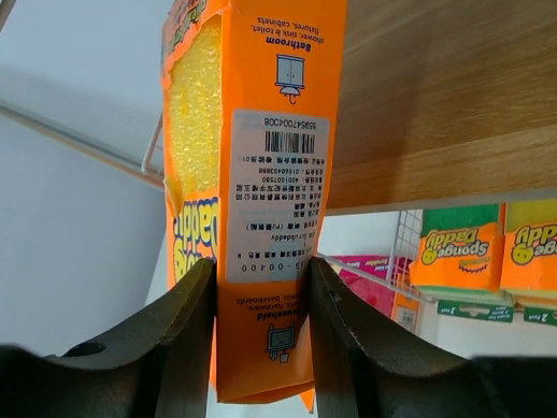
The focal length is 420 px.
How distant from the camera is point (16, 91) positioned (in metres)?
0.798

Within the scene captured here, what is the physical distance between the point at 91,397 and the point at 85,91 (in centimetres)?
81.3

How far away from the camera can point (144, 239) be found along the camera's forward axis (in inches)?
40.96

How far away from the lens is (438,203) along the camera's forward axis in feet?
0.525

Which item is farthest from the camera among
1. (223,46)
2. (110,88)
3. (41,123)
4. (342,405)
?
(41,123)

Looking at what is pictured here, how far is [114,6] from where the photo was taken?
52.9 cm

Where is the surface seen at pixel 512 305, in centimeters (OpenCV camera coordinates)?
(19.0, 7.9, 34.2)

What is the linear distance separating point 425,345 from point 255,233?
0.062 m

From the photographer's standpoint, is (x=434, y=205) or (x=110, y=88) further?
(x=110, y=88)

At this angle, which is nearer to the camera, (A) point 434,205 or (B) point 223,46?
(B) point 223,46

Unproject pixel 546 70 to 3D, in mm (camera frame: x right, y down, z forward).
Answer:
(90, -47, 141)

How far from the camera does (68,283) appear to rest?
3.027ft

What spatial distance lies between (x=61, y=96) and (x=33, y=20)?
214mm

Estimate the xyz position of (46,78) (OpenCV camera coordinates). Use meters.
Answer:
(-0.409, -0.230, 0.733)

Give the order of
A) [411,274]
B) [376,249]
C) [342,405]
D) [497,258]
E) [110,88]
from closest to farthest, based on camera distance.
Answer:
[342,405]
[497,258]
[411,274]
[376,249]
[110,88]

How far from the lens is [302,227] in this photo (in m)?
0.131

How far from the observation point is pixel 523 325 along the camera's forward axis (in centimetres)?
34.6

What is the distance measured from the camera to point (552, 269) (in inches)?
11.37

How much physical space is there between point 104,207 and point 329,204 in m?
0.898

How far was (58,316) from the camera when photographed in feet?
2.963

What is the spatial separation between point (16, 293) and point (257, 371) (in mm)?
909

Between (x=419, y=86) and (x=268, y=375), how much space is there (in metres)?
0.135

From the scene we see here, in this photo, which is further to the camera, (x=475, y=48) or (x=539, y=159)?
(x=475, y=48)
